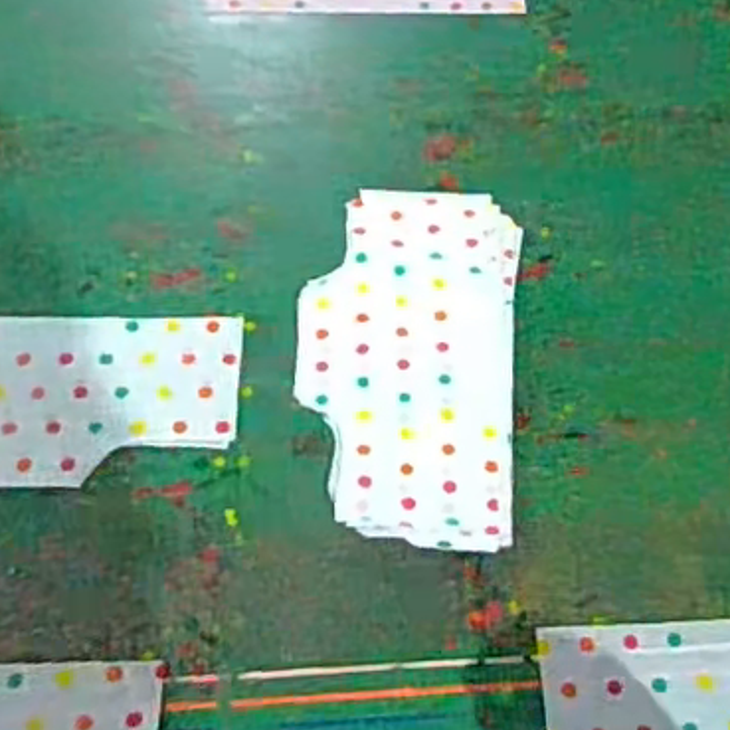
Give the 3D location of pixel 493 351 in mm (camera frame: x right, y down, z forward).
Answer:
(94, -10, 820)

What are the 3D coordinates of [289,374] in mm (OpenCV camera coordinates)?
(-52, 7, 819)

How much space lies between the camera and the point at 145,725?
68.9 cm

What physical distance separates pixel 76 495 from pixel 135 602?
91 millimetres

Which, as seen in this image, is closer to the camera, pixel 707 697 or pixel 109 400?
pixel 707 697

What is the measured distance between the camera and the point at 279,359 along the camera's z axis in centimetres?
83.0

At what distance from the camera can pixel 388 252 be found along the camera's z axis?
0.877 metres

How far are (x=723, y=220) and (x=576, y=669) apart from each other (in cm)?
40.6

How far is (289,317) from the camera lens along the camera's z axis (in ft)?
2.786

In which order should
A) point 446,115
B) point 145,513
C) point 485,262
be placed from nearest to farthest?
1. point 145,513
2. point 485,262
3. point 446,115

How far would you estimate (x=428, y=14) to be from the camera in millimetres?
1056

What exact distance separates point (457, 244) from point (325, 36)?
0.286m

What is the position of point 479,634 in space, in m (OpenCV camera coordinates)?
(0.073, 0.171, 0.712)

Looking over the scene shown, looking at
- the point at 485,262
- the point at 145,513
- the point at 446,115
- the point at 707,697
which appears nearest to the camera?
the point at 707,697

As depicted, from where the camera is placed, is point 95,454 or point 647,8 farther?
point 647,8

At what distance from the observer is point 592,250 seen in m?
0.904

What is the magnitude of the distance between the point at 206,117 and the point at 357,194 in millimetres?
168

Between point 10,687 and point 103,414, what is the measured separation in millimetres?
193

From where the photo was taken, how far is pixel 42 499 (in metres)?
0.777

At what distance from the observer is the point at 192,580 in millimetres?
740

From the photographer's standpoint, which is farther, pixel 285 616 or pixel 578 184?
pixel 578 184

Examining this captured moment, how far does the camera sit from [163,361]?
835 mm

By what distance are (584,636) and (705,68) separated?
557 mm
